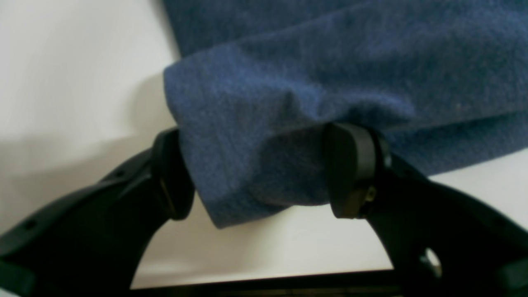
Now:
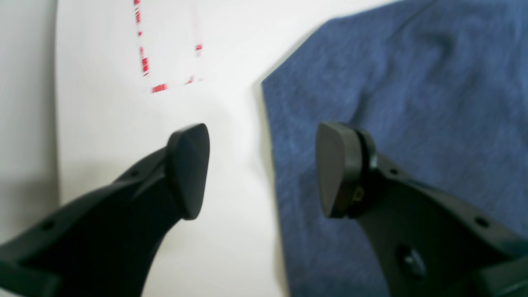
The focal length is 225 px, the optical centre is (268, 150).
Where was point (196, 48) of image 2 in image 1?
out of view
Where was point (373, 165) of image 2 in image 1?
on the gripper
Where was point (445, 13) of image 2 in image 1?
out of view
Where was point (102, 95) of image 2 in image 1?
out of view
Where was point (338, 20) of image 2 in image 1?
out of view
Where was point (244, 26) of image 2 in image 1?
out of view
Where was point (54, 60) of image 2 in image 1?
out of view
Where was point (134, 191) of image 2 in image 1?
on the gripper
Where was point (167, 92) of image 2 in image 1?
out of view
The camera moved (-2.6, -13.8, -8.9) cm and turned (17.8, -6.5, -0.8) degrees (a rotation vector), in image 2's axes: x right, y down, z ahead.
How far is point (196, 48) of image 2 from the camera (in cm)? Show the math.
Same point in image 1: out of view, so can't triangulate
Depth by eye ≈ 25.8 cm
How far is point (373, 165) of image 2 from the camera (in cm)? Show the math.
Same point in image 1: it moves with the camera, so can't triangulate
Depth by eye ≈ 7.5 cm
